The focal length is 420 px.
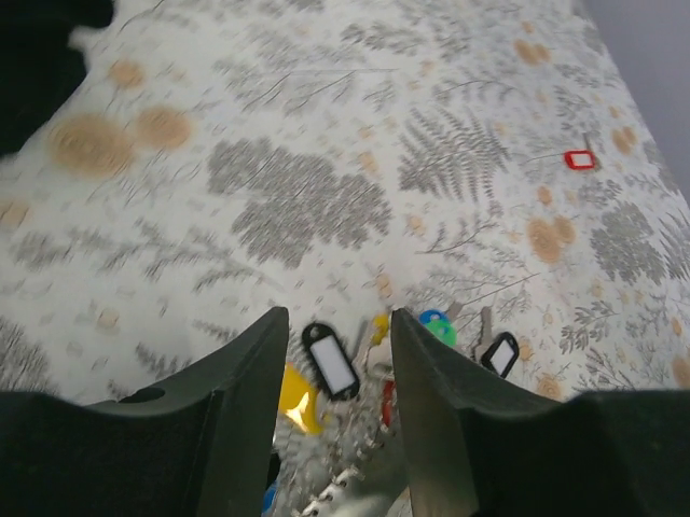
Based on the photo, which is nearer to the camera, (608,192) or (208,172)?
(208,172)

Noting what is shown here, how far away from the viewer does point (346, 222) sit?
0.936ft

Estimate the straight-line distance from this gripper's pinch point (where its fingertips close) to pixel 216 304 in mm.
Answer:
100

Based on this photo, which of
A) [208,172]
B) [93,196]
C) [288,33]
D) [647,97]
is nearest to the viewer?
[93,196]

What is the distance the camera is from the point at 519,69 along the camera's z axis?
48.3cm

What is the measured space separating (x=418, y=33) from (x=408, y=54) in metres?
0.038

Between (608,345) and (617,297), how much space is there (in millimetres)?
62

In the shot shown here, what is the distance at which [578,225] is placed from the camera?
0.430m

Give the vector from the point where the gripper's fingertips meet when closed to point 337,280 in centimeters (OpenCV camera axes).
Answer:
(-0.2, -0.8, 11.7)

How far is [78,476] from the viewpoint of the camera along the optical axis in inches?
1.57

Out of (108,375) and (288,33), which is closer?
(108,375)

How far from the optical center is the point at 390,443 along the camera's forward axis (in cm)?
24.4

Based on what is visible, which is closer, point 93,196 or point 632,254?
point 93,196

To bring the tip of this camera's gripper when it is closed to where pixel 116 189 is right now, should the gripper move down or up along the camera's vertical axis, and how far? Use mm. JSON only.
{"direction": "up", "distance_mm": 58}

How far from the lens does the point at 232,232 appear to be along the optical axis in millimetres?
243

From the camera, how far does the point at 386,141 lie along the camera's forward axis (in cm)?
33.2

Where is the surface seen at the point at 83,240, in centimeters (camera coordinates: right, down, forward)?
(-12.9, -1.1, 20.3)

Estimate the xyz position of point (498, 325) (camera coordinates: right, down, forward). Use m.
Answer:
(0.116, 0.048, 0.323)

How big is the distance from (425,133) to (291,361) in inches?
9.07

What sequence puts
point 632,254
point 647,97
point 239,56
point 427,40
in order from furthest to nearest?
point 647,97, point 632,254, point 427,40, point 239,56

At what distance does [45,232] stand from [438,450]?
20.4 centimetres

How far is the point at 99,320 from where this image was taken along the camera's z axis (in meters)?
0.195

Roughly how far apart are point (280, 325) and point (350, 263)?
14.2 centimetres

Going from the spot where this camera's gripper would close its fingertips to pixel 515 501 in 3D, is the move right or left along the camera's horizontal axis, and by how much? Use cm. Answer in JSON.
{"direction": "right", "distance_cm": 2.5}

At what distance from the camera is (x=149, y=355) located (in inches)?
7.88

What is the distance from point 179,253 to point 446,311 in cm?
18.4

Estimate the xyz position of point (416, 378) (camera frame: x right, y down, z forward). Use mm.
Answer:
(17, 28, 103)
